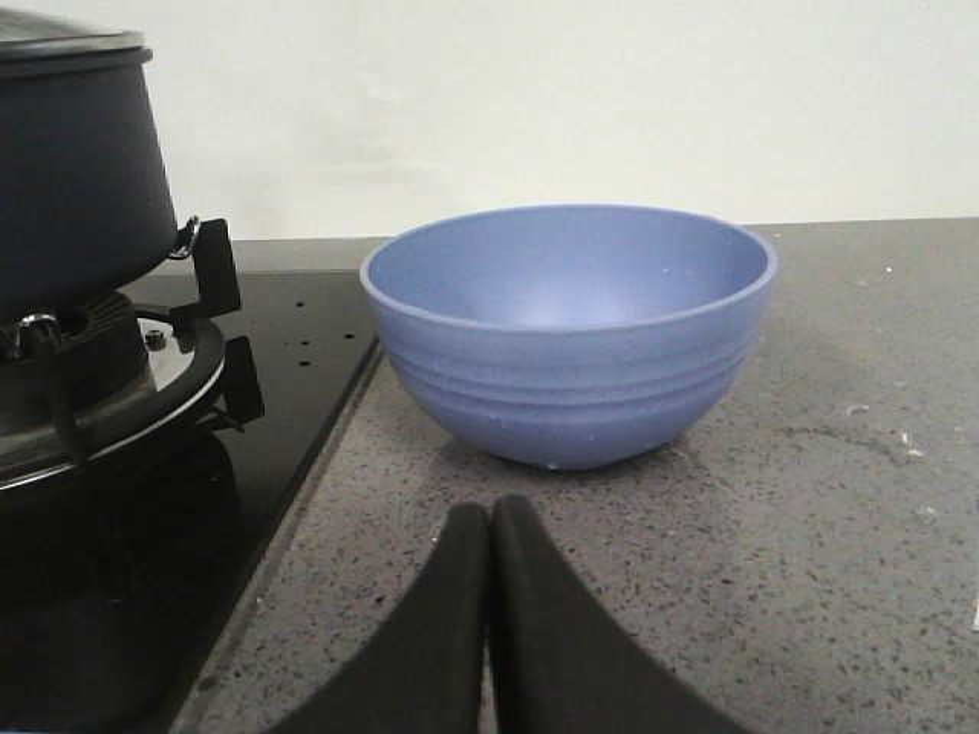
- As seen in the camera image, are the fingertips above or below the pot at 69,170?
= below
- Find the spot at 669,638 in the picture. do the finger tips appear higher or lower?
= higher
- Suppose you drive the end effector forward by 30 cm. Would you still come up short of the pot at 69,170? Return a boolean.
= false
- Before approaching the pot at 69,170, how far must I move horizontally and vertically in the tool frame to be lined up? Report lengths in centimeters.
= left by 14.8, up by 3.7
